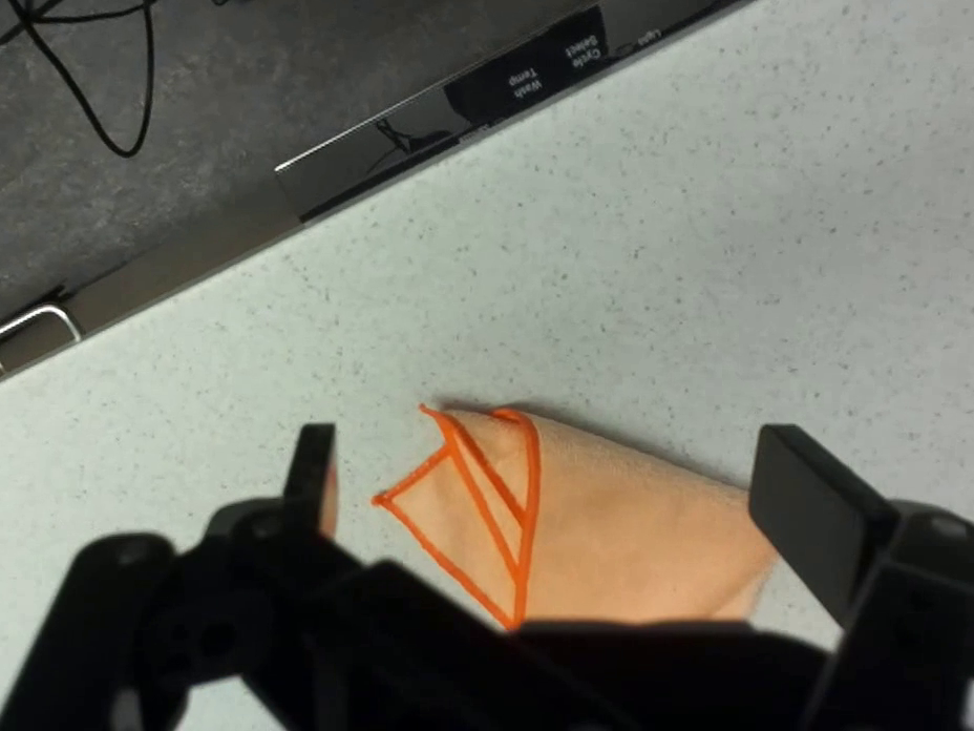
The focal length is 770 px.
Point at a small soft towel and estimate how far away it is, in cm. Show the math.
Location: (579, 533)
Opposite edges: (403, 481), (754, 601)
Span in the image = sqrt((754 - 403)^2 + (601 - 481)^2) = 371 px
Physical span: about 18.8 cm
Depth = focal length * physical span / span in the image = 770 * 18.8 / 371 = 39.0 cm
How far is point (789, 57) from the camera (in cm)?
30.1
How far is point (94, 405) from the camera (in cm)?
39.3
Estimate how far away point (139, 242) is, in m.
1.309
